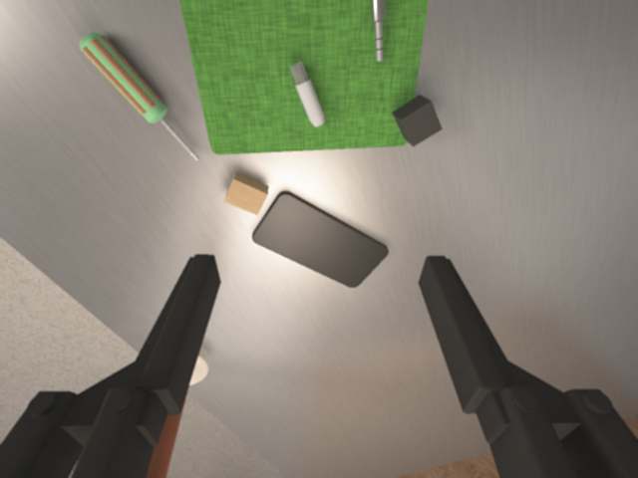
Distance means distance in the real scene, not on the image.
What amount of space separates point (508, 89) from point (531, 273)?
0.887ft

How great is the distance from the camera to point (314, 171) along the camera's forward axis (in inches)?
13.42

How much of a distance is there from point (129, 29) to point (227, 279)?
271mm

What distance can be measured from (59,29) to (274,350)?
44.0 cm

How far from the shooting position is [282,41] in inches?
10.71

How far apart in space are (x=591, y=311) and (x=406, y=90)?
49.1cm

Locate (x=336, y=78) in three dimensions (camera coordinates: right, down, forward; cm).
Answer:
(1.6, -14.6, 29.2)

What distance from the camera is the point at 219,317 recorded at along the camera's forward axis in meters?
0.449

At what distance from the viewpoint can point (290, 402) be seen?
1.928 feet

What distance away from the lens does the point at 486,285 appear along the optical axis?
462mm

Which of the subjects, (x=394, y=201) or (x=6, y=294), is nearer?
(x=394, y=201)

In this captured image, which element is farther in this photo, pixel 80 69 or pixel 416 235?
pixel 416 235

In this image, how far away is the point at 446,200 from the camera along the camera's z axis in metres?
0.376

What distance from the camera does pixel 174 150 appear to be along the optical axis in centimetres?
31.5

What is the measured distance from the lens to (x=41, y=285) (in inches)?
50.45

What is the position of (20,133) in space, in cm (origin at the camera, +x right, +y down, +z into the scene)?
(-27.3, -9.6, 29.4)

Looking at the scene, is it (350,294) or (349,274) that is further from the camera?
(350,294)
